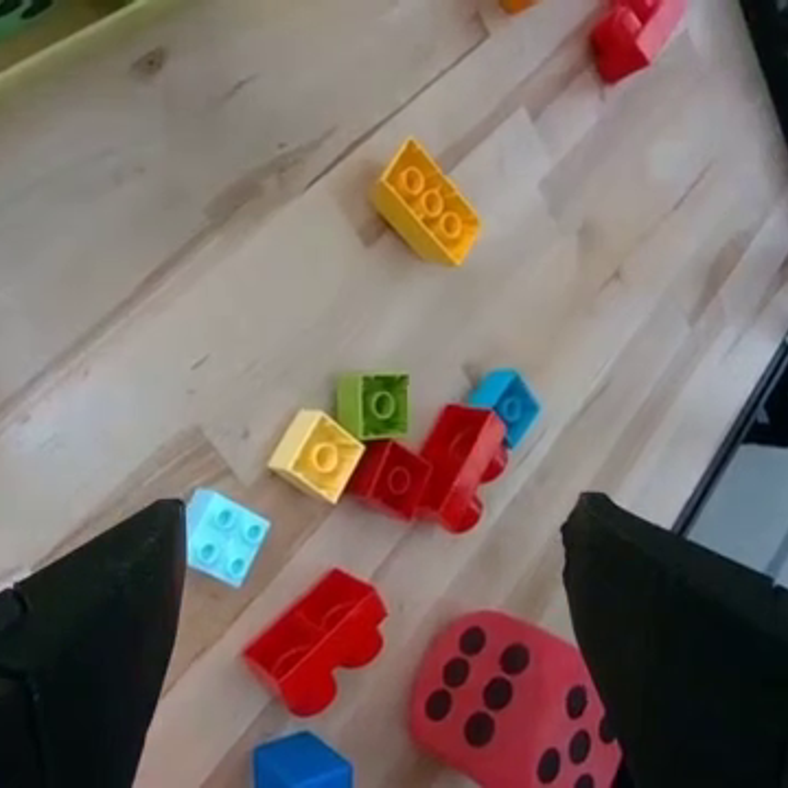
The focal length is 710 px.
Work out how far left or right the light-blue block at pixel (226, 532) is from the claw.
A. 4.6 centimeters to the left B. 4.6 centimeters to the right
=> A
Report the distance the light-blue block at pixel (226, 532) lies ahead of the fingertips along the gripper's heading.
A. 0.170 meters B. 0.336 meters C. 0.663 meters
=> A
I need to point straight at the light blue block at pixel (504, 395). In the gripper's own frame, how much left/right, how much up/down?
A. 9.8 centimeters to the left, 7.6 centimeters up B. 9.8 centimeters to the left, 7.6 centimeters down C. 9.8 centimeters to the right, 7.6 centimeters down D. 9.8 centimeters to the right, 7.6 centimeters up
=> C
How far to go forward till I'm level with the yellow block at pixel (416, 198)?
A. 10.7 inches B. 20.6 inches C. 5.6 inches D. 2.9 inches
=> A
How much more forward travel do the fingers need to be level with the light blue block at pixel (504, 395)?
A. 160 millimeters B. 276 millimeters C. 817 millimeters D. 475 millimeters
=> B
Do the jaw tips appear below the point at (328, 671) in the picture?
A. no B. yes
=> A
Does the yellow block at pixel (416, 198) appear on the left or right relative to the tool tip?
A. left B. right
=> B
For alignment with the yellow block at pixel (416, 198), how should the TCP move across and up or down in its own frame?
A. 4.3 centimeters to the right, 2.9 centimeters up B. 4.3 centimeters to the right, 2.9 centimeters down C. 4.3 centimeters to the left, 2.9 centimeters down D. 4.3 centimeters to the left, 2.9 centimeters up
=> A
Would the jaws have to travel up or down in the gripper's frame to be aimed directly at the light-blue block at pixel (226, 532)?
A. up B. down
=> B
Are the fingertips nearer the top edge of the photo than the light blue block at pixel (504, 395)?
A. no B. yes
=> A
